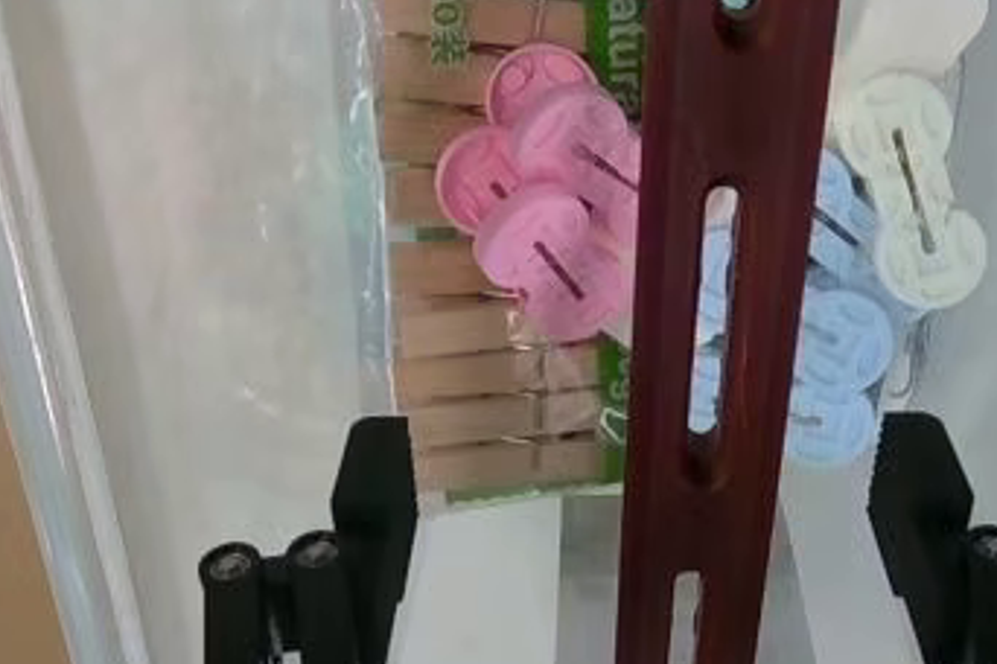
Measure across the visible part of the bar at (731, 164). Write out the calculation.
Physical size ≈ 1.6 cm
Opposite edges: (644, 159), (816, 170)
Size in pixels = √((816 − 644)² + (170 − 159)²) = 172 px
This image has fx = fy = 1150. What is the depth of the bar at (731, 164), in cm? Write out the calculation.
Distance = focal length × physical size ÷ size in pixels = 1150 × 1.6 ÷ 172 = 10.7 cm
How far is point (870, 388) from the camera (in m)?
0.263
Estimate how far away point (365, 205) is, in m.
0.260
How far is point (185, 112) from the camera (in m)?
0.277
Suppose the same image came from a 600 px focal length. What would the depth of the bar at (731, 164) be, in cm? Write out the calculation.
Distance = focal length × physical size ÷ size in pixels = 600 × 1.6 ÷ 172 = 5.6 cm
